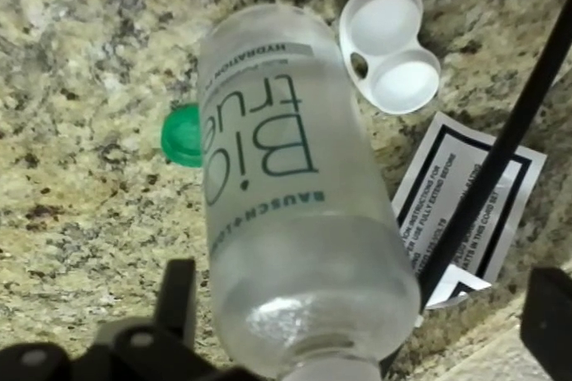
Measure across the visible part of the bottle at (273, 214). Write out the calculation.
Real size ≈ 5.5 cm
Edges: (206, 222), (388, 202)
Size in pixels = √((388 - 206)² + (222 - 202)²) = 183 px
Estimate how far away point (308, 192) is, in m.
0.172
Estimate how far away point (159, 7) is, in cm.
23.5
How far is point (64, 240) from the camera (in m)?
0.340
